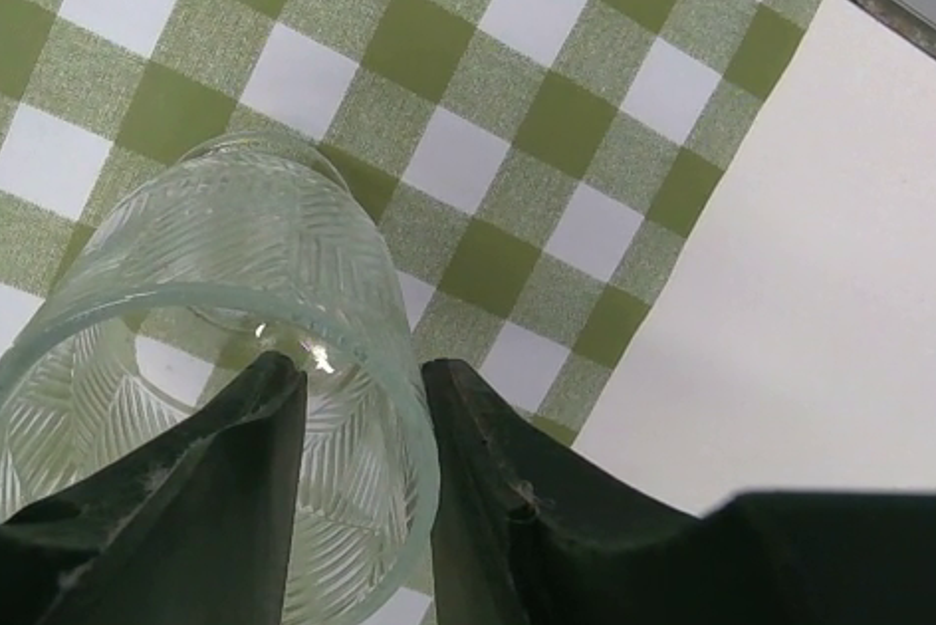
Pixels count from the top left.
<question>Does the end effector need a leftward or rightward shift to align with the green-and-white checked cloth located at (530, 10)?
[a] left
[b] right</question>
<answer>b</answer>
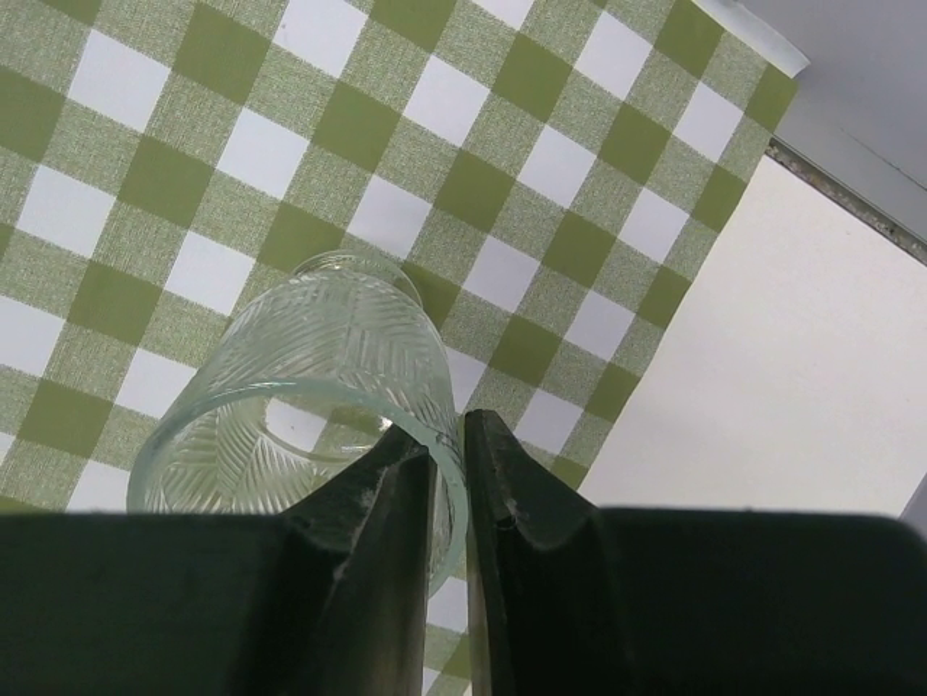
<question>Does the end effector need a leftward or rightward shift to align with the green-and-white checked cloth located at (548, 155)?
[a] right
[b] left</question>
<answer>a</answer>
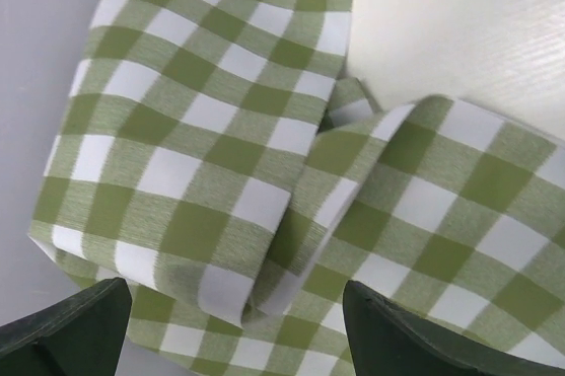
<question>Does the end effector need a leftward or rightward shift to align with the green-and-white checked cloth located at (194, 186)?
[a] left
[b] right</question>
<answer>a</answer>
